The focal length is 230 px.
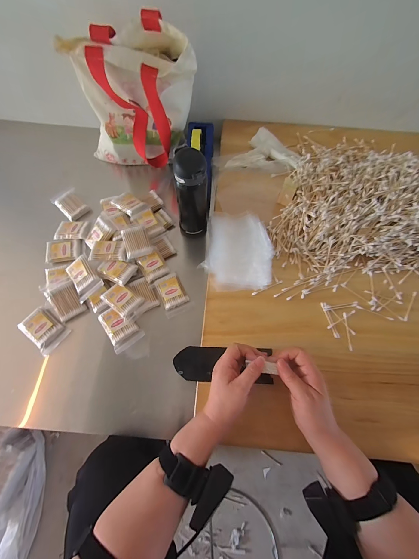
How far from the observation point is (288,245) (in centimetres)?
51.3

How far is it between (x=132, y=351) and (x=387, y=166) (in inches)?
25.79

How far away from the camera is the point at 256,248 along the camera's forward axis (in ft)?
1.60

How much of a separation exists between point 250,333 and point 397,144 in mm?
626

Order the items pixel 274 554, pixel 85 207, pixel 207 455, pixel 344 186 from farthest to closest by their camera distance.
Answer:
1. pixel 274 554
2. pixel 85 207
3. pixel 344 186
4. pixel 207 455

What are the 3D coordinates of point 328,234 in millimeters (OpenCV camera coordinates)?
(253, -95, 495)

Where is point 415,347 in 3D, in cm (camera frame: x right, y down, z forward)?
(39.1, 12.9, 44.1)

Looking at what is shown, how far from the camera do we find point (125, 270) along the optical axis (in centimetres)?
50.9

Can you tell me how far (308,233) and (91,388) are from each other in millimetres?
550

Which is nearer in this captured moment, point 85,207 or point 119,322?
point 119,322

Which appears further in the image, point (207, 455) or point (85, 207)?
point (85, 207)

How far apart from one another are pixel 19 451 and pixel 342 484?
88.8 cm

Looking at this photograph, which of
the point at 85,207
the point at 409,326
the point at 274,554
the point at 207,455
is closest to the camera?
the point at 207,455

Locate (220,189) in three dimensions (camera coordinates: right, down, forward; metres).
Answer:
(0.027, -0.217, 0.563)

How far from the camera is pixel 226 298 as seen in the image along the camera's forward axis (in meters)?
0.47

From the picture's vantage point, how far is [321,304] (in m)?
0.47

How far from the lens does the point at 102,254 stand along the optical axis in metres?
0.51

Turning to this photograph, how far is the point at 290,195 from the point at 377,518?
0.54 meters

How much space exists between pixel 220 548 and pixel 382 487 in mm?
703

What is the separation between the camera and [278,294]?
0.48 metres

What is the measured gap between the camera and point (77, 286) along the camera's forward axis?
500mm

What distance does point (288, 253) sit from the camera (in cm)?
50.6

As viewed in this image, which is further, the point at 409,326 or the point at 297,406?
the point at 409,326
